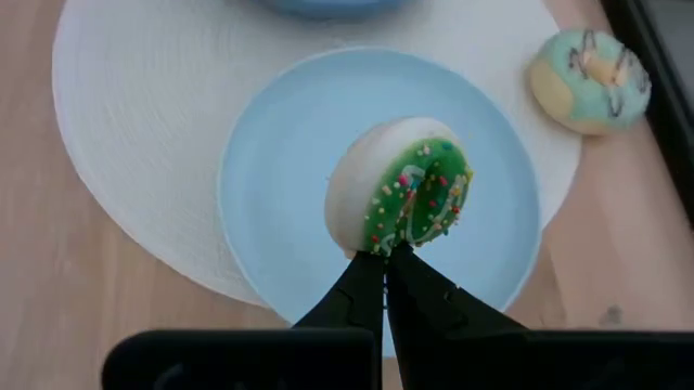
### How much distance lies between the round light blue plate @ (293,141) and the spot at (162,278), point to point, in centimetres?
10.6 centimetres.

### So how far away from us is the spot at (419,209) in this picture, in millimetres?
108 millimetres.

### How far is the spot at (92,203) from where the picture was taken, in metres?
0.191 metres.

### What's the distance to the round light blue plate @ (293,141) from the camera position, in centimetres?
21.7 centimetres.

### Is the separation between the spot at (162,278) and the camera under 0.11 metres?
Nope.

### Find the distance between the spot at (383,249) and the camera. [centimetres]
9.6 centimetres.

